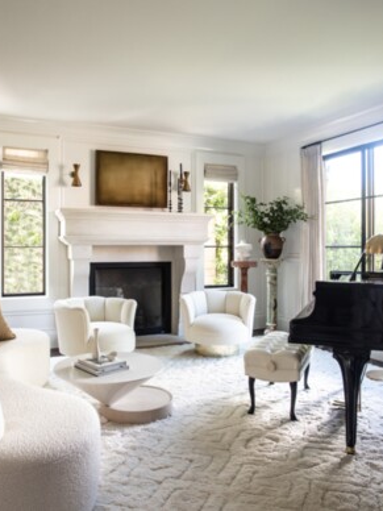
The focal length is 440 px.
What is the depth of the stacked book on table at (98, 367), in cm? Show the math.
Endpoints: (74, 367), (128, 368)
Physical span ≈ 38.3 cm
Apparent span = √((128 - 74)² + (368 - 367)²) = 54 px
Depth = focal length × physical span / apparent span = 440 × 38.3 / 54 = 312.1 cm
